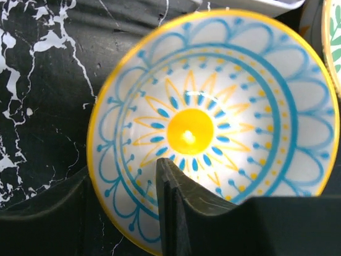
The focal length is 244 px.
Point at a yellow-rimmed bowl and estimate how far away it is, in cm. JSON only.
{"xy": [211, 77], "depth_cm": 13.8}
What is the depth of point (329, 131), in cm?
11.6
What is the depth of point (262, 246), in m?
0.032
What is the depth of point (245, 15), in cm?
10.2
